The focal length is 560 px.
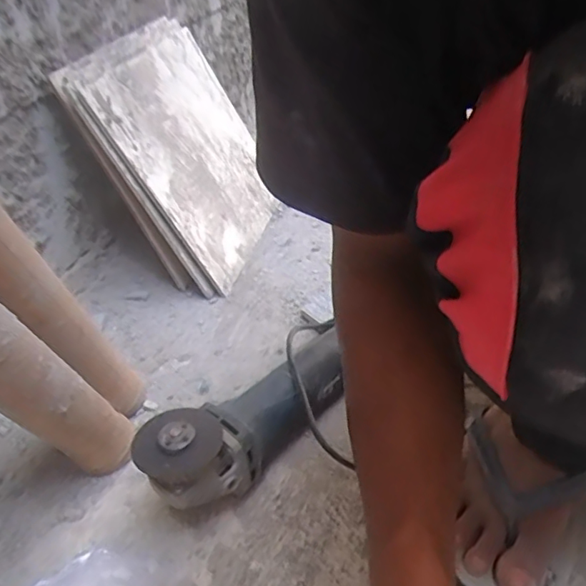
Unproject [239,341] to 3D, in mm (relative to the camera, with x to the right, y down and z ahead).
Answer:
(-64, 58, 671)

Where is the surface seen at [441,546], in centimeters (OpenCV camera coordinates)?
(8.4, 14.3, 31.6)

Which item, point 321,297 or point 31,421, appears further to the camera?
point 321,297

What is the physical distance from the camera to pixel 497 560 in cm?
42.9

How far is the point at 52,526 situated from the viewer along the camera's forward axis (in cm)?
48.5

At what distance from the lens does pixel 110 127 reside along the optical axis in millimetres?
634

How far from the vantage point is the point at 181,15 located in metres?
0.919

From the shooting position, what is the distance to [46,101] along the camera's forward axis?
0.632 meters

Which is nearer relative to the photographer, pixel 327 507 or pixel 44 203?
pixel 327 507

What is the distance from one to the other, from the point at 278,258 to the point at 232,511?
0.406 metres

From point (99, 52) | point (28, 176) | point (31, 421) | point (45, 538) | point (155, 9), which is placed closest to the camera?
point (31, 421)

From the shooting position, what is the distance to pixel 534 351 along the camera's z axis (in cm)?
16.6

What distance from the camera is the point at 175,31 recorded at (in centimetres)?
82.6

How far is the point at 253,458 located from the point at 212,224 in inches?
14.66

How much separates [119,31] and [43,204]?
0.270m

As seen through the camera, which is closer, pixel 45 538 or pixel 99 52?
pixel 45 538

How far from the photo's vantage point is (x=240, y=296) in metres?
0.747

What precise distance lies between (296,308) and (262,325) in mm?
52

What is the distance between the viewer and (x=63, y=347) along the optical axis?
0.452 m

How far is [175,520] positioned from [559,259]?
0.429 m

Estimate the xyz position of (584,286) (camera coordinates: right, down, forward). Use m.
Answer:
(0.076, -0.002, 0.145)

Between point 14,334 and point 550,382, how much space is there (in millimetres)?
335

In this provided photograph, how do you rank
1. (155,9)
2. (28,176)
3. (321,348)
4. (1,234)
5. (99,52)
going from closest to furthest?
(1,234) < (321,348) < (28,176) < (99,52) < (155,9)
